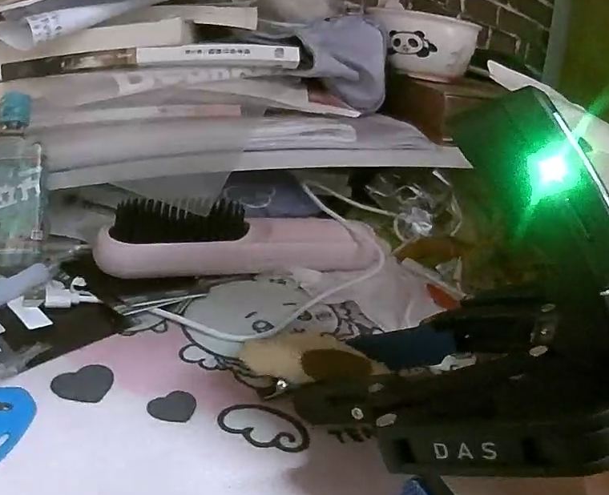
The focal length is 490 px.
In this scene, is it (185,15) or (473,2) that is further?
(473,2)

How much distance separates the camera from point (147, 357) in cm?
22.5

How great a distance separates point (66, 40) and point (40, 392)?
27.2cm

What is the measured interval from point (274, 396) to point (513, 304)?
12.0cm

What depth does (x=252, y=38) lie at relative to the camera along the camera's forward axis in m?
0.398

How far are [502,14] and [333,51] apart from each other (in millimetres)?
549

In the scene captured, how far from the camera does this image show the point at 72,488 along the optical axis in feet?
0.482

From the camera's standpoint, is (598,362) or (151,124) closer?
(598,362)

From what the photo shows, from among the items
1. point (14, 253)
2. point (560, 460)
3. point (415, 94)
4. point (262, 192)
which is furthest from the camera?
point (415, 94)

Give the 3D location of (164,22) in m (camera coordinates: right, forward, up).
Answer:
(-0.093, 0.332, 0.172)

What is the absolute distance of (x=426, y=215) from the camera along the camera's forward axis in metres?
0.397

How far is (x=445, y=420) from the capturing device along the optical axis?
0.453ft

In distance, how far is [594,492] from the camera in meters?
0.153

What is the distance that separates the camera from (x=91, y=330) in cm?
23.2

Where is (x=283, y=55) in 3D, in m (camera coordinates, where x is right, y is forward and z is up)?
(-0.010, 0.363, 0.149)

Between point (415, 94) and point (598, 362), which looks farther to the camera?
point (415, 94)

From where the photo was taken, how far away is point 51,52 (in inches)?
12.75

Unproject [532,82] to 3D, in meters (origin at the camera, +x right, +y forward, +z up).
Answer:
(0.226, 0.424, 0.163)

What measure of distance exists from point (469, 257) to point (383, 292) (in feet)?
0.418

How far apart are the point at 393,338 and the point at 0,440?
0.179 meters

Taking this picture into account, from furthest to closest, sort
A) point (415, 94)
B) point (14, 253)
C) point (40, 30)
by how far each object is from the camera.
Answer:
point (415, 94) → point (40, 30) → point (14, 253)

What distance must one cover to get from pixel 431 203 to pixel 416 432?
271 millimetres

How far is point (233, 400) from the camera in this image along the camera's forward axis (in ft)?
0.696
